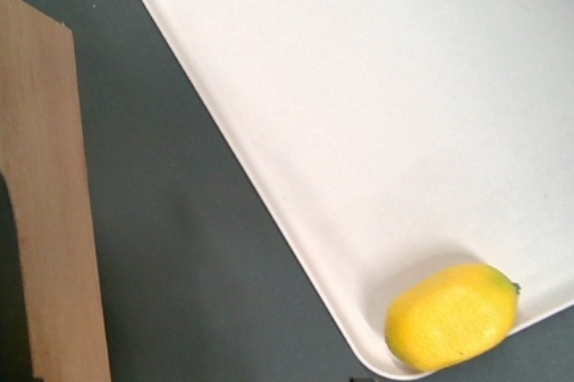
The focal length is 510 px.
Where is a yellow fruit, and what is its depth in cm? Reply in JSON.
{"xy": [447, 320], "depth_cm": 29.5}
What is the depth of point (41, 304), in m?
0.203
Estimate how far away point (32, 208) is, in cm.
20.9
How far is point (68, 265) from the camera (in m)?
0.228
